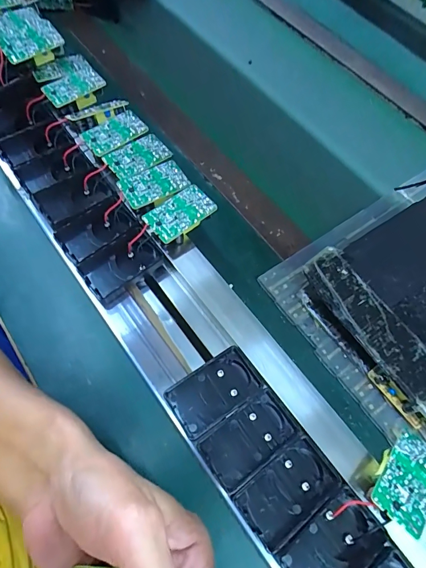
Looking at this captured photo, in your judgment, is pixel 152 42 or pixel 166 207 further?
pixel 152 42

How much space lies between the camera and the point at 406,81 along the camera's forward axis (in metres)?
0.591

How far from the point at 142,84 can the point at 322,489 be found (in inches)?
23.99

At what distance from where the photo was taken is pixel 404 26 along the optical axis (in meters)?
0.721

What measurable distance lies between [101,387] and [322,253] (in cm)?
26.6

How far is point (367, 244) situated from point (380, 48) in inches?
18.10

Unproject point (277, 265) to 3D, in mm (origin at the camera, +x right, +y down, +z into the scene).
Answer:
(74, -21, 413)

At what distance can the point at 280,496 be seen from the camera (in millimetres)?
265

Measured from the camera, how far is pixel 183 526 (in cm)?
18.8

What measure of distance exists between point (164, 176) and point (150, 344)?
0.541 ft

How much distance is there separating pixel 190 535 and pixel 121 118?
37.7 centimetres

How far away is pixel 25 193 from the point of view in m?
0.354

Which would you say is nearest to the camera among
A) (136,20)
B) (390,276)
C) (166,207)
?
(166,207)

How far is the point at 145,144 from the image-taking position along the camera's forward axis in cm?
37.3

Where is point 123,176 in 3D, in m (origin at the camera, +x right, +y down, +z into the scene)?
(-0.089, -0.107, 0.352)

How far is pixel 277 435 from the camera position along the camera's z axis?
0.287 meters

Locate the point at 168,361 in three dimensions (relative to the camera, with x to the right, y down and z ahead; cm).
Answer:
(-3.9, 6.8, 31.3)

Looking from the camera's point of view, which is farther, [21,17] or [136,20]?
[136,20]

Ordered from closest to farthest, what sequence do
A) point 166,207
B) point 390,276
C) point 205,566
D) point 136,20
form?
point 205,566, point 166,207, point 390,276, point 136,20

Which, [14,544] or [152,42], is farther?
[152,42]

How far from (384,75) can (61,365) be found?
667 millimetres

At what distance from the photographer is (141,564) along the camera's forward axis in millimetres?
146

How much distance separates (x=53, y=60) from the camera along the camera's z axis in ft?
1.371
